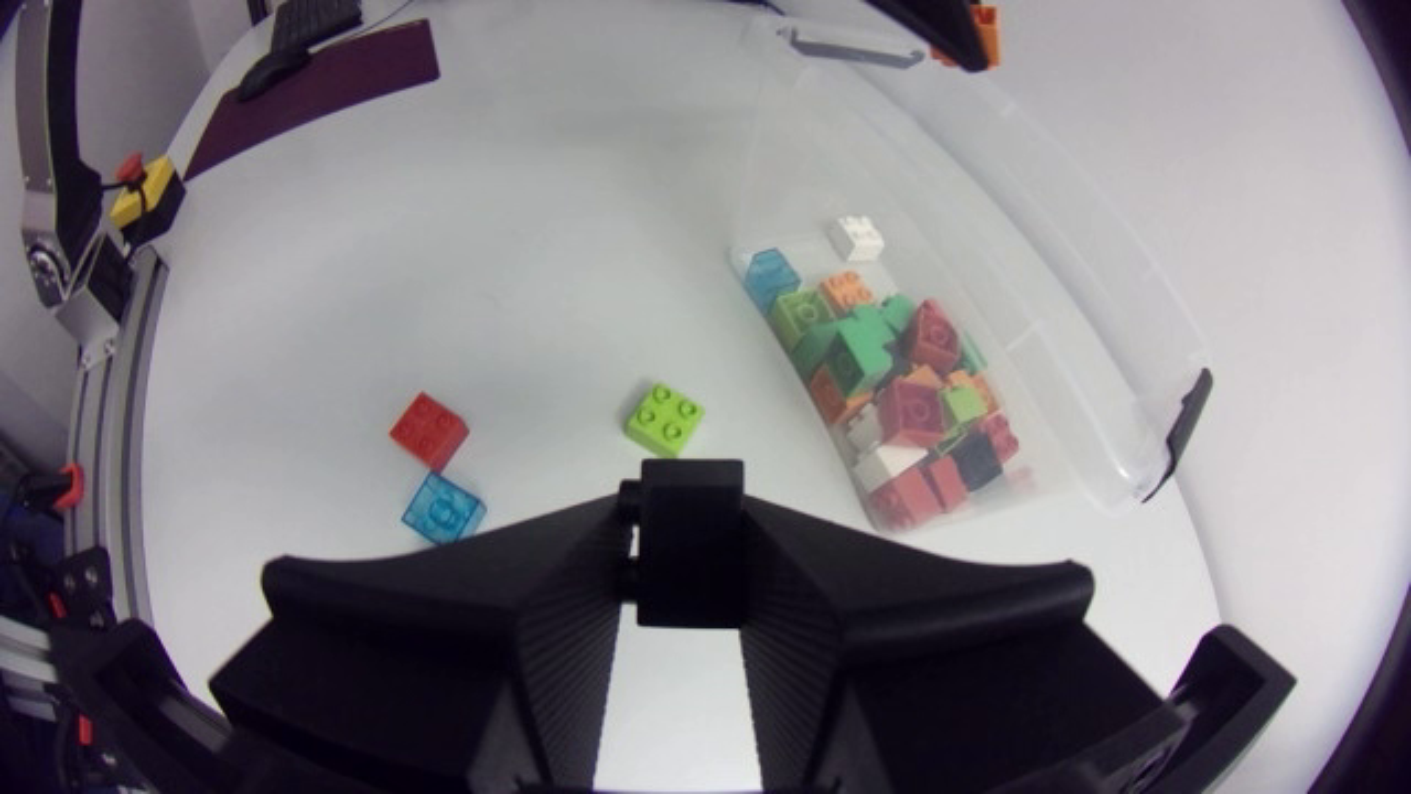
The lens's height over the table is twenty-six centimetres.
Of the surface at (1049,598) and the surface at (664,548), the surface at (1049,598) is higher.
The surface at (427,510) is two centimetres above the table.
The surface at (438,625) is twenty-one centimetres above the table.
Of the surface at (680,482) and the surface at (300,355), the surface at (300,355) is lower.
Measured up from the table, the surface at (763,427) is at zero centimetres.
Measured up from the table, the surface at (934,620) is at twenty-two centimetres.
